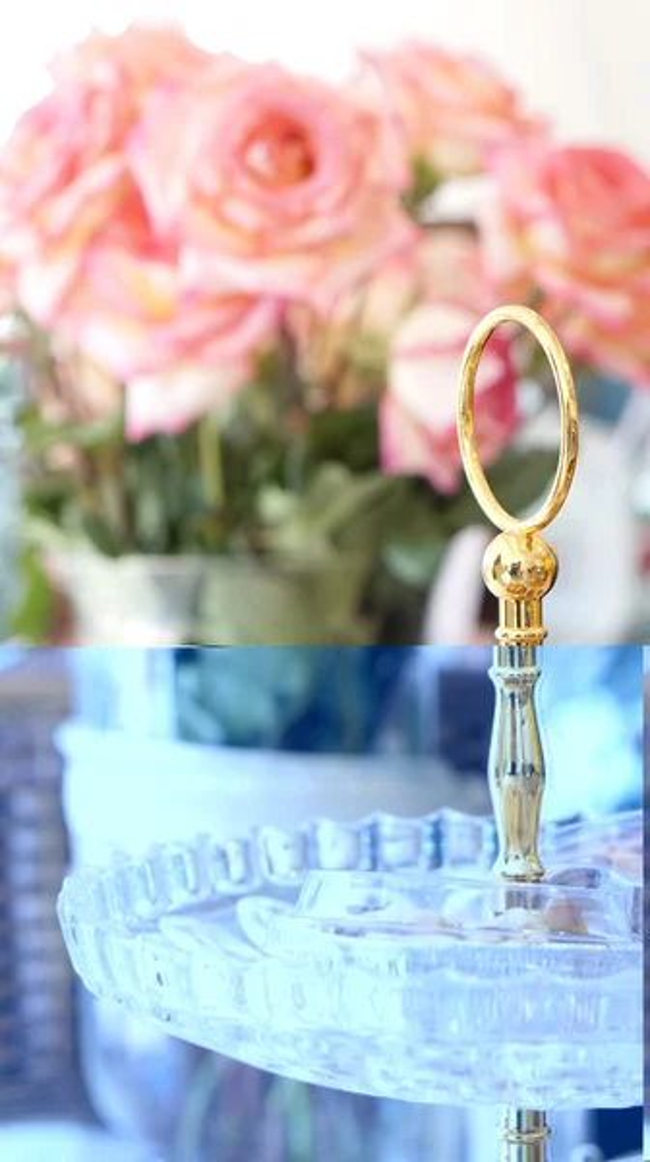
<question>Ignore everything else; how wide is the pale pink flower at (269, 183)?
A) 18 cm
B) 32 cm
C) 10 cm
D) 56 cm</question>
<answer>C) 10 cm</answer>
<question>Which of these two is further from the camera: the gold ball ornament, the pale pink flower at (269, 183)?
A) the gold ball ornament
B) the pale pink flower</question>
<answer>B) the pale pink flower</answer>
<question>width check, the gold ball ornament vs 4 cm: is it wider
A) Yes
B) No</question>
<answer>B) No</answer>
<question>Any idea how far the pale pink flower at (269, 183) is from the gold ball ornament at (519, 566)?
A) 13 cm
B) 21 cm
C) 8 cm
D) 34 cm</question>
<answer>D) 34 cm</answer>
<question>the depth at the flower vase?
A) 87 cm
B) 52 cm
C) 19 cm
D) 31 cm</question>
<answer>A) 87 cm</answer>
